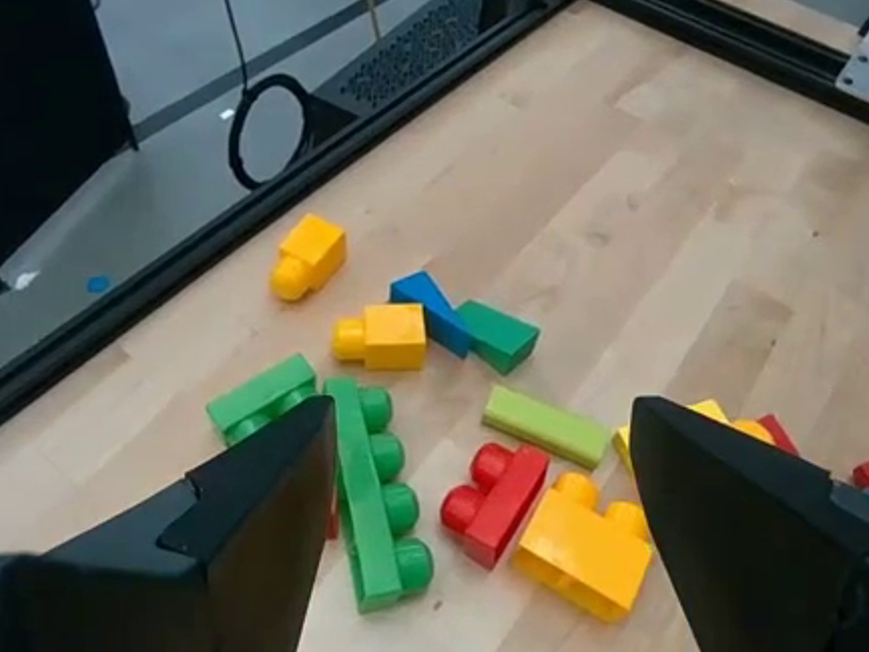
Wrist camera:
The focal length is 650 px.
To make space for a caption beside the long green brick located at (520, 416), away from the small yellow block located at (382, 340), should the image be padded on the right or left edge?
Right.
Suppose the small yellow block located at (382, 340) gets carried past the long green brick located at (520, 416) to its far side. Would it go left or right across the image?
Right.
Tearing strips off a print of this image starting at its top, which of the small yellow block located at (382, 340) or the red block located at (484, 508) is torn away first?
The small yellow block.
